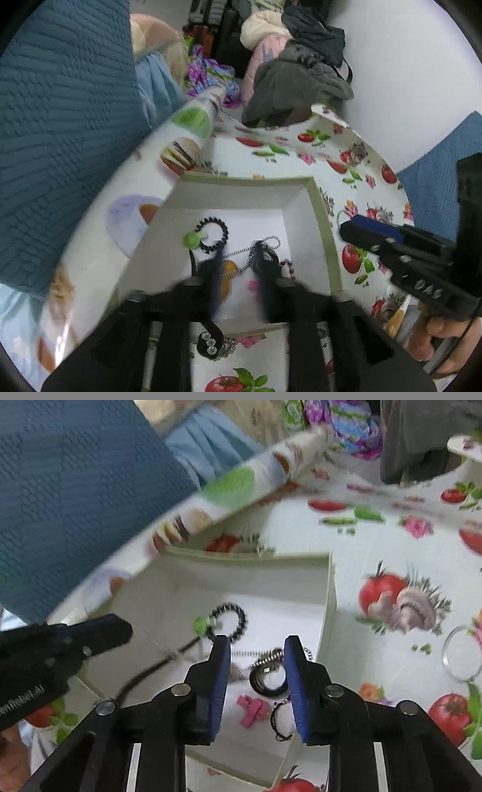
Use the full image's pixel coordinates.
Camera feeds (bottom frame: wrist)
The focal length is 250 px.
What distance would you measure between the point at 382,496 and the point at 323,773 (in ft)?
1.775

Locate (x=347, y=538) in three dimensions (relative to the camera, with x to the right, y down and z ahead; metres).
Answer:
(0.141, -0.074, 0.304)

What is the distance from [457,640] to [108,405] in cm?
54.5

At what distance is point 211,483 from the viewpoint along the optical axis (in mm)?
336

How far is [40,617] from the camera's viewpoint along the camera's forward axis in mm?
252

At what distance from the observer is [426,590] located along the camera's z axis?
23.7cm

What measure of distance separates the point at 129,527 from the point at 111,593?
6.09 inches

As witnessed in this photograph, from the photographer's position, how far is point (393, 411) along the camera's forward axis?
479mm

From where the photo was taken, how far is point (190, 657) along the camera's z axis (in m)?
0.315

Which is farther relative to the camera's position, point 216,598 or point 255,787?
point 216,598

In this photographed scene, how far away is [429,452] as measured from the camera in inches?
17.79

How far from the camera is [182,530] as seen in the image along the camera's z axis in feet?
0.902

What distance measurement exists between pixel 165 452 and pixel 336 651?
0.385 metres

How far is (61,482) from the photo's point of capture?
0.781 feet

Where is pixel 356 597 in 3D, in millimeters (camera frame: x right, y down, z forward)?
(133, 3, 268)

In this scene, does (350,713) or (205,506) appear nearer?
(350,713)

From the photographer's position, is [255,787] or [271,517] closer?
[255,787]
